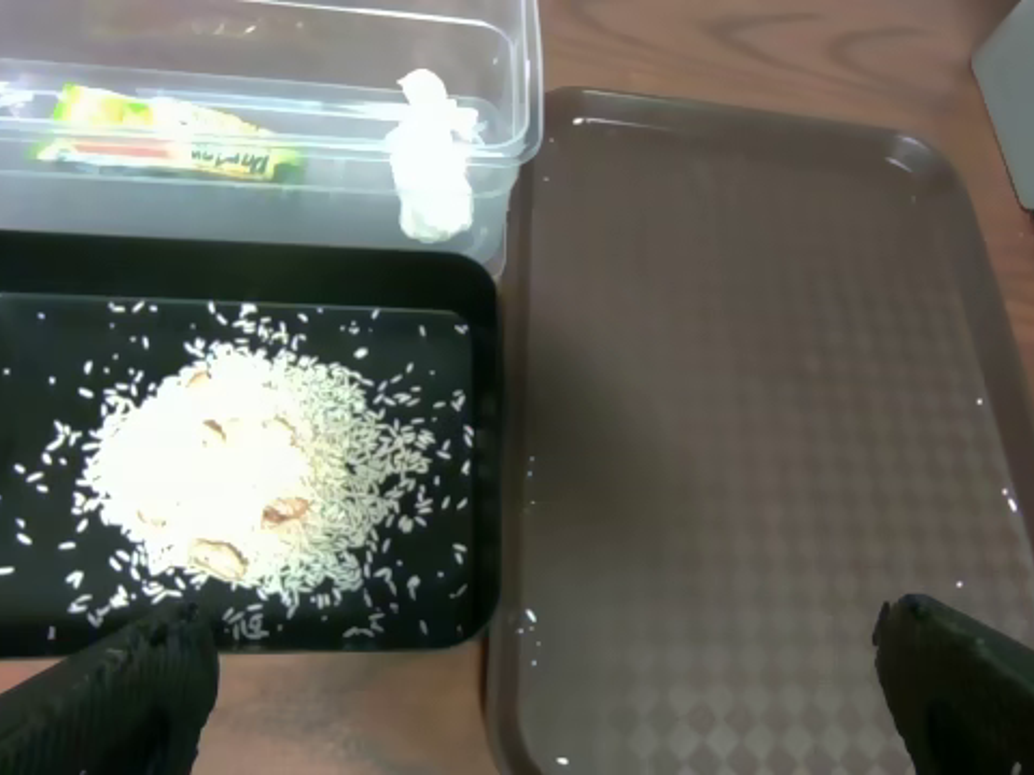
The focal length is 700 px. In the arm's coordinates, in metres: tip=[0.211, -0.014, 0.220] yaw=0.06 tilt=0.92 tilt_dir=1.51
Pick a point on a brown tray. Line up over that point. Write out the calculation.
Brown tray: pixel (752, 388)
Where the gripper would land: (453, 701)
Gap right in the picture ≈ 0.153 m
Gap up in the picture ≈ 0.158 m
Picture right, in the arm's axes = (cos(yaw), sin(yaw)) = (cos(0.06), sin(0.06)) = (0.998, 0.060)
Picture up, in the arm's axes = (-sin(yaw), cos(yaw)) = (-0.060, 0.998)
Move = gap right * picture right + gap up * picture up = 0.153 * (0.998, 0.060) + 0.158 * (-0.060, 0.998) = (0.143, 0.167) m
New position = tip + move = (0.211, -0.014) + (0.143, 0.167) = (0.354, 0.153) m
Distance to move = sqrt(0.143^2 + 0.167^2) = 0.220 m
Lined up before the move (within 0.02 m)? 0.220 >= 0.02, so no
